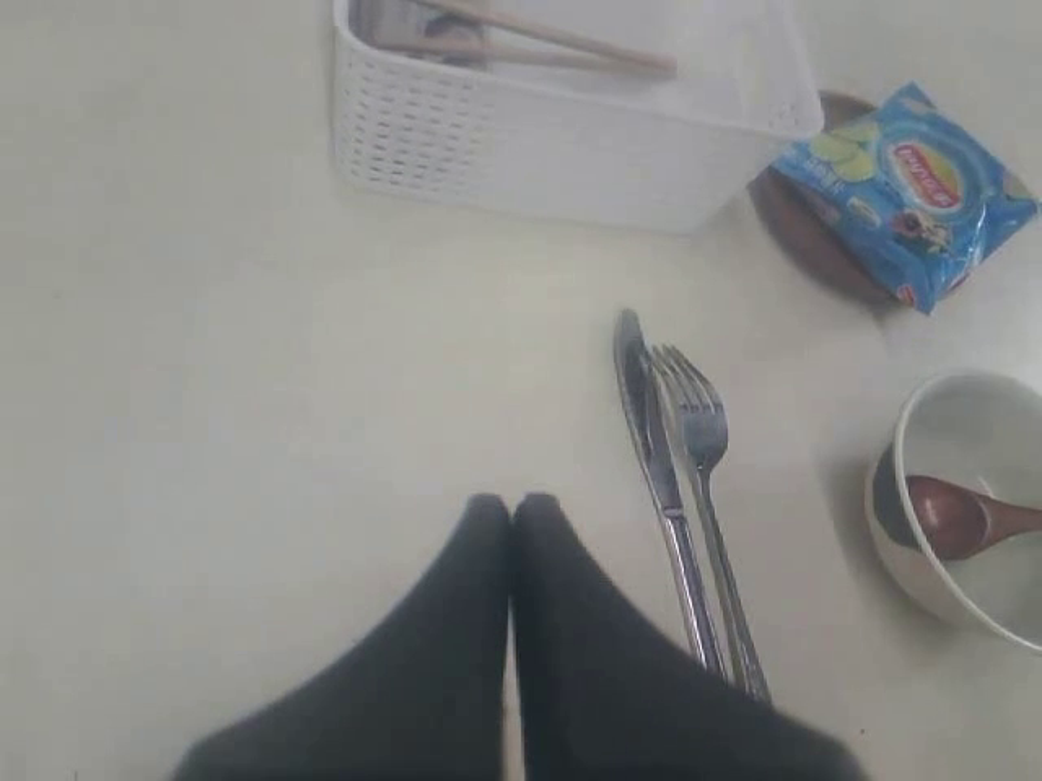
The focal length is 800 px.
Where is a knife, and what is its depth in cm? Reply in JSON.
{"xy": [642, 407], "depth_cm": 37.1}
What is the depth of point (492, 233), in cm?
40.7
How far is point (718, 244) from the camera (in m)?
0.452
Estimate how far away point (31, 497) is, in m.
0.285
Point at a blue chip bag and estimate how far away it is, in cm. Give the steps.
Position in the image: (909, 191)
Endpoints: (850, 123), (978, 264)
Apparent size = √((978 - 850)² + (264 - 123)²) = 190 px
Real size ≈ 10.3 cm
Depth = focal length · real size / apparent size = 800 · 10.3 / 190 = 43.4 cm
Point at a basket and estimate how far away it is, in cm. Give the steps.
Position in the image: (541, 142)
Endpoints: (334, 116), (821, 116)
Apparent size = 821 - 334 = 487 px
Real size ≈ 22.0 cm
Depth = focal length · real size / apparent size = 800 · 22.0 / 487 = 36.1 cm
